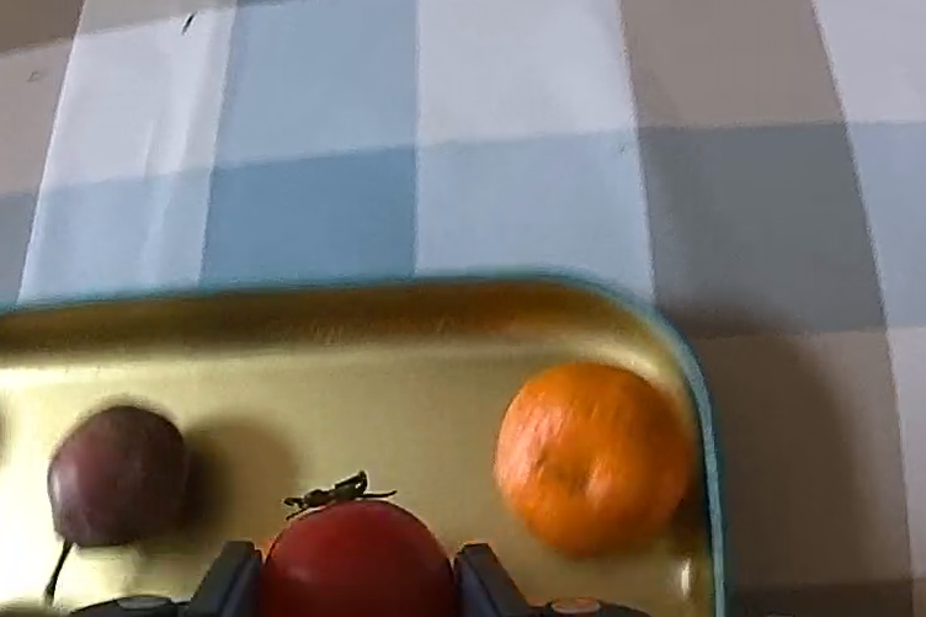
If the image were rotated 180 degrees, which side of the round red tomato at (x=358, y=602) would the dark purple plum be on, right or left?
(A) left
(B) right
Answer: (B) right
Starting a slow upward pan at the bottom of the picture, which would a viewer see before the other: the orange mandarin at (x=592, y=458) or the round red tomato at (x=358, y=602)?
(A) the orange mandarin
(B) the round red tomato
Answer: (B) the round red tomato
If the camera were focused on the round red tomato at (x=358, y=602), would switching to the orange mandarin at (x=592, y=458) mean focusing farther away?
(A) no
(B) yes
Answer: (B) yes
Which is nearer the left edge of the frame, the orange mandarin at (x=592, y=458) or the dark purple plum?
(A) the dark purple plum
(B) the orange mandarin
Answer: (A) the dark purple plum
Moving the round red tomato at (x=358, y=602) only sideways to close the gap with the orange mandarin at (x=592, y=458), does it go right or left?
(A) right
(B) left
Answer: (A) right
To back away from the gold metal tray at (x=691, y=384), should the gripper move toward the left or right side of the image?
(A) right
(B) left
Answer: (B) left
